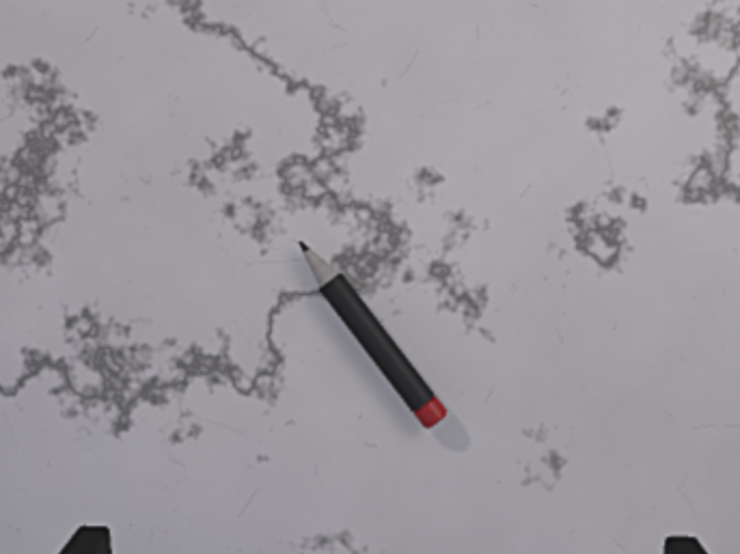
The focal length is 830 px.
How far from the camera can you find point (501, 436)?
0.327 m

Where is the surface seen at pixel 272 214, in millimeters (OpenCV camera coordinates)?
(-39, -25, 332)

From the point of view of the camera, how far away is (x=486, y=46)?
328 mm

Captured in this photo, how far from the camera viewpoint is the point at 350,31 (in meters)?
0.331

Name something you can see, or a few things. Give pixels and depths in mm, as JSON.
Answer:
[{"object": "marker", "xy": [376, 341], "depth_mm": 318}]

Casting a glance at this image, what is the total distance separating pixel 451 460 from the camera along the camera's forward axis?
1.075 ft

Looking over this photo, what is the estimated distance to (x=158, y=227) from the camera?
335mm

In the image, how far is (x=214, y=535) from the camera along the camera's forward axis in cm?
33.2

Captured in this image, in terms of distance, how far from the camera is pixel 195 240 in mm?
334

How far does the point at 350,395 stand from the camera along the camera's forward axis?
33.0cm

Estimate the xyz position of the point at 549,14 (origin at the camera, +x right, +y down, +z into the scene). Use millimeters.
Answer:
(70, -103, 327)

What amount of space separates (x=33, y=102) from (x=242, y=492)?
0.178 m
